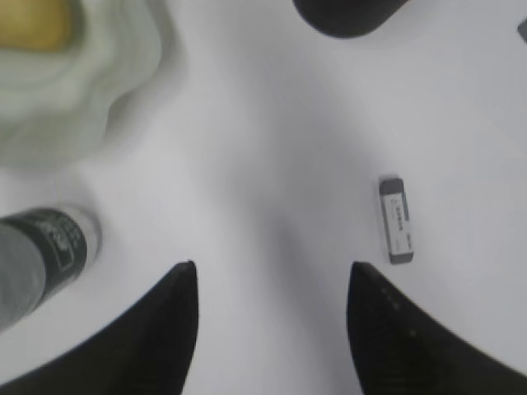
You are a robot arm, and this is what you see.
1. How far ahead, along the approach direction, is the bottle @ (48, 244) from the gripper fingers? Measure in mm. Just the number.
98
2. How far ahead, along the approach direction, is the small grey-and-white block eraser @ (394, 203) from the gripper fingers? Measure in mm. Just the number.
164
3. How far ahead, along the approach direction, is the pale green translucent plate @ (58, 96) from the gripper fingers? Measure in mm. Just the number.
170
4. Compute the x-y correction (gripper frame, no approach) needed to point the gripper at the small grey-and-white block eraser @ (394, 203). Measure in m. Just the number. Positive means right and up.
0.089, -0.044
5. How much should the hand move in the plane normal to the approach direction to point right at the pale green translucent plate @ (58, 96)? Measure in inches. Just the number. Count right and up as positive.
-5.5, 1.2
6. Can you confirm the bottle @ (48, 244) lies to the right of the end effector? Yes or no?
no
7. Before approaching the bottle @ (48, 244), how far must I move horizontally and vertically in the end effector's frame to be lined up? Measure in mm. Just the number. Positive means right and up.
-123, -40
